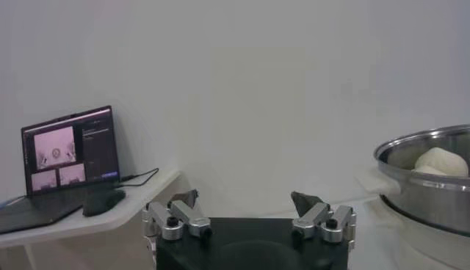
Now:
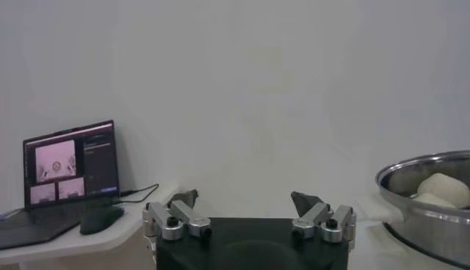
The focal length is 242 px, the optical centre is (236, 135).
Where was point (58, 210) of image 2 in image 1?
[60, 196]
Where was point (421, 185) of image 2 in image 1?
[419, 159]
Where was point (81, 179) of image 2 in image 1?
[82, 165]
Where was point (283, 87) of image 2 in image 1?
[281, 68]
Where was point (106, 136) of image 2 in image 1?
[104, 122]
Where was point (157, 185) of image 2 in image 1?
[157, 169]
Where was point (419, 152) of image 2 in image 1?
[417, 130]
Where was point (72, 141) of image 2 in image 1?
[70, 128]
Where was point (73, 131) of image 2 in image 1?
[71, 118]
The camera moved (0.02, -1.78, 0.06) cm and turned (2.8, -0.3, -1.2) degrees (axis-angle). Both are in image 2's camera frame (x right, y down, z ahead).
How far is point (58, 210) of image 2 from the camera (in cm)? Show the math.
In image 1: (60, 196)
Lens distortion: small
Corrected for the turn = (60, 196) rotated by (-2.8, 0.3, 1.2) degrees = (58, 205)
Disparity in y = 205 - 210 = -5 px, too small to triangulate
Depth by eye ≈ 71.5 cm
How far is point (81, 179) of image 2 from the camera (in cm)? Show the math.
In image 1: (82, 165)
Lens distortion: small
Corrected for the turn = (82, 165) rotated by (-2.8, 0.3, 1.2) degrees = (82, 174)
Disparity in y = 174 - 179 = -5 px, too small to triangulate
Depth by eye ≈ 78.3 cm
